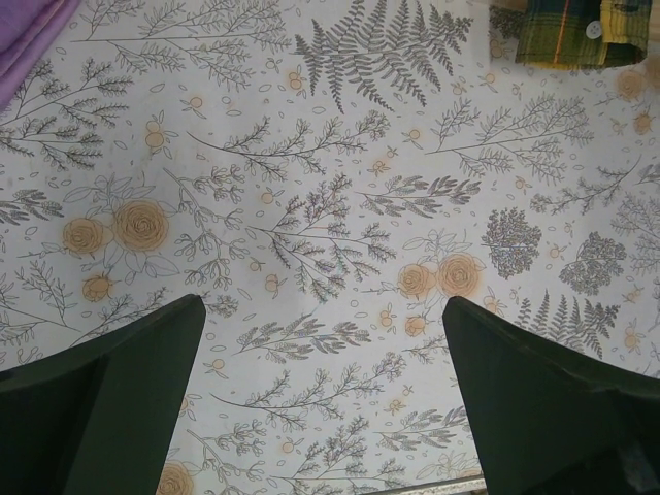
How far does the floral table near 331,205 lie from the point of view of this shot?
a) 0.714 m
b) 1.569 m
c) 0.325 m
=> c)
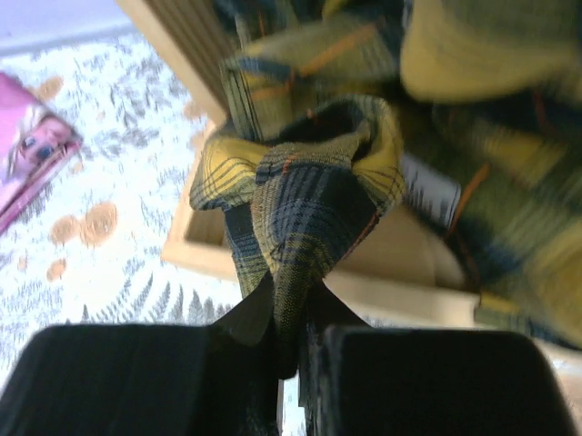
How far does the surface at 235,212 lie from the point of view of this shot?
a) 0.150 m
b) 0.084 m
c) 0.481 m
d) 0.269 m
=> a)
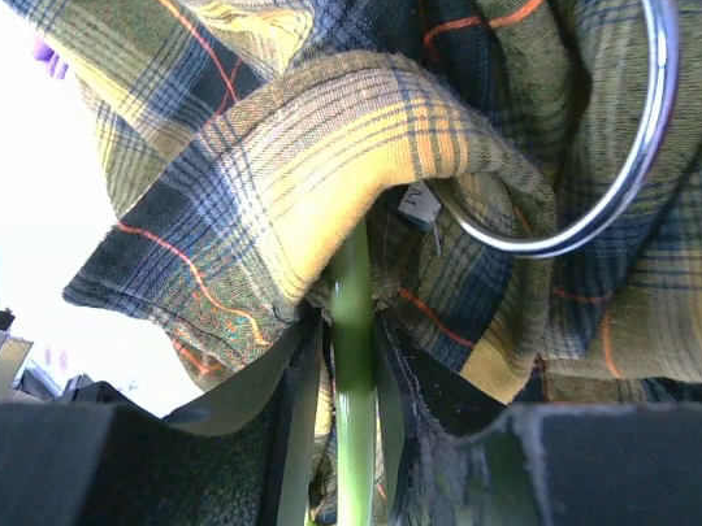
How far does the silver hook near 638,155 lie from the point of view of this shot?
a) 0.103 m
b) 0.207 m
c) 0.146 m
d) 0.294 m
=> a)
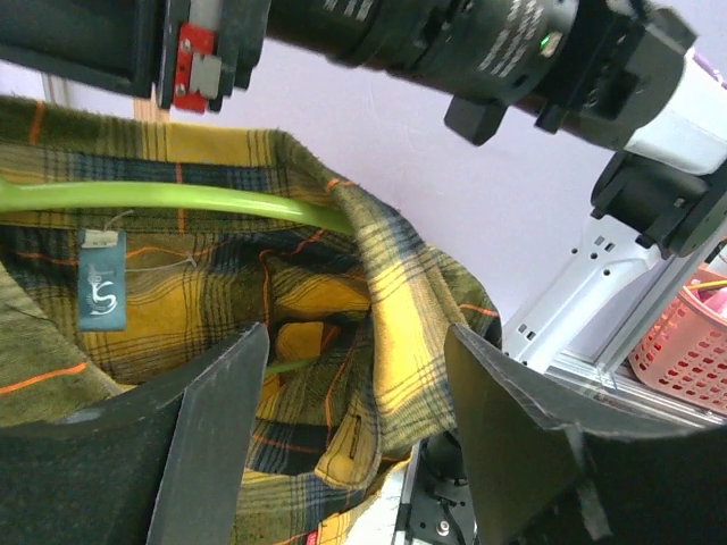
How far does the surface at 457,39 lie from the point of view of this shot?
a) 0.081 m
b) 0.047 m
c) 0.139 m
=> c)
